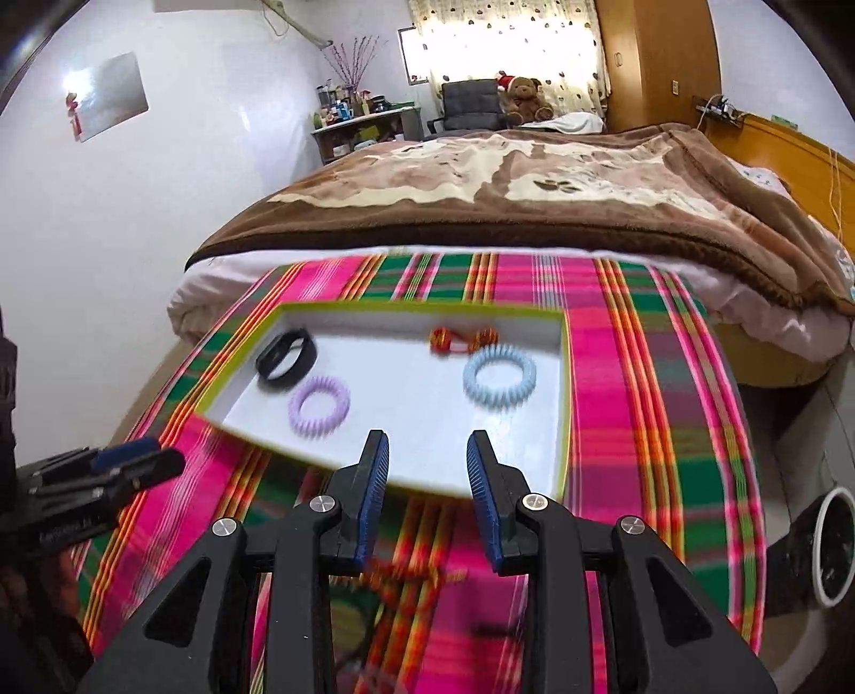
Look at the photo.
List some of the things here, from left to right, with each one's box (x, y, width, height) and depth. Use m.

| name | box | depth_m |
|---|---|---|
| brown blanket | [188, 124, 667, 192] | 0.687 |
| white tray | [197, 301, 373, 198] | 0.284 |
| black wristband | [255, 328, 62, 61] | 0.293 |
| purple spiral hair tie | [289, 376, 61, 61] | 0.252 |
| black office chair | [425, 79, 84, 61] | 1.819 |
| red beaded bracelet | [429, 327, 70, 26] | 0.266 |
| light blue spiral hair tie | [463, 344, 74, 65] | 0.224 |
| brown teddy bear | [498, 74, 56, 52] | 1.720 |

